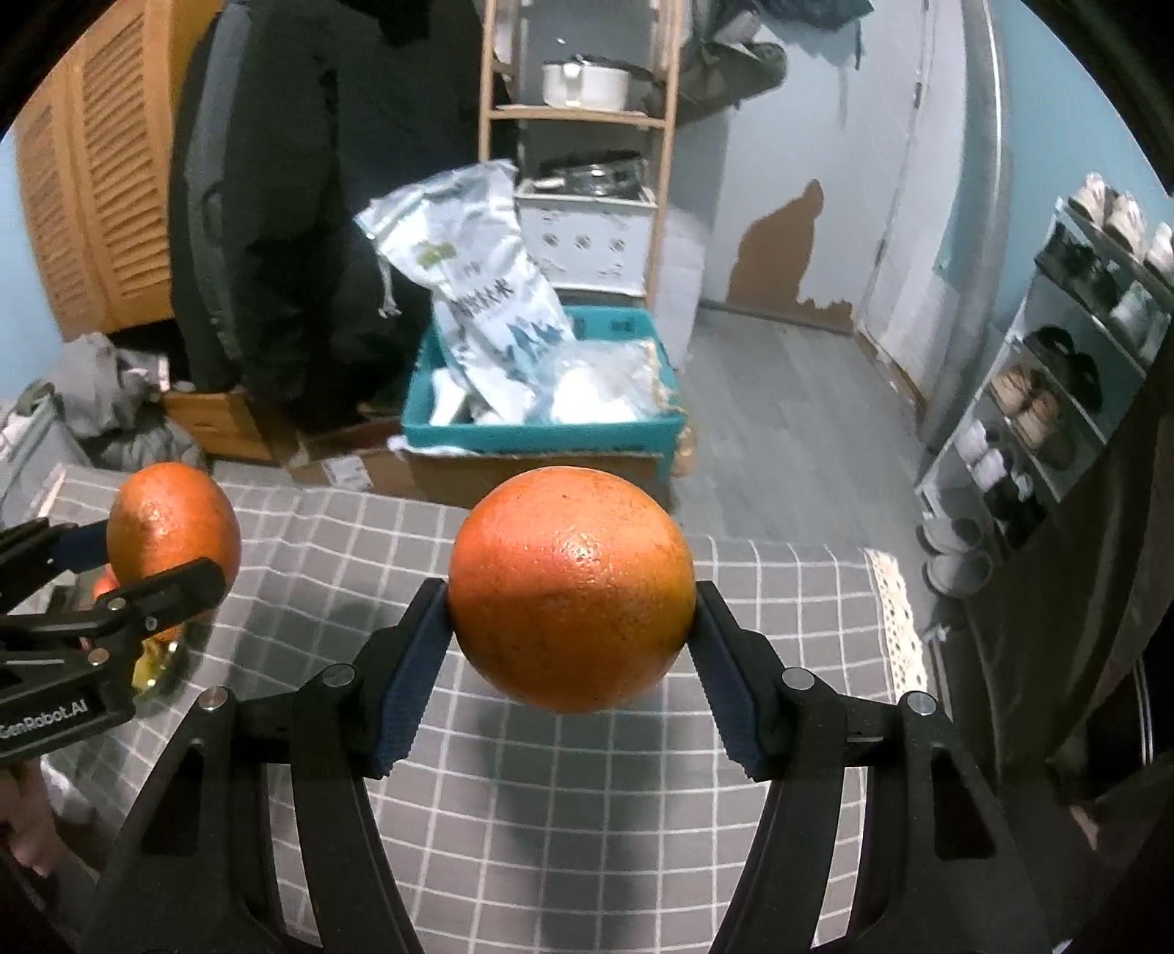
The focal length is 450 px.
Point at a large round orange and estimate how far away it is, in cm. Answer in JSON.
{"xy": [572, 591], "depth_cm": 9.0}
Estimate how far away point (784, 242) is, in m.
1.315
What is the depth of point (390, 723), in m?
0.066
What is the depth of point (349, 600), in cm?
34.2
